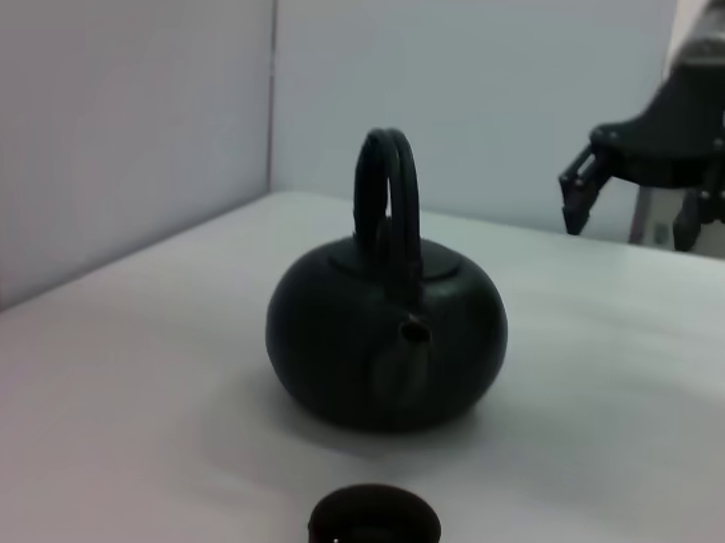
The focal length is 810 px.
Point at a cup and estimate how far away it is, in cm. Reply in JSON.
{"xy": [375, 533], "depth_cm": 33.6}
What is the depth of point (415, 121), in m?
0.849
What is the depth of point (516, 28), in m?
0.792
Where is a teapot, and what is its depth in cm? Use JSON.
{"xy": [385, 337], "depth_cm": 38.9}
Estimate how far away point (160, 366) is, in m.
0.486
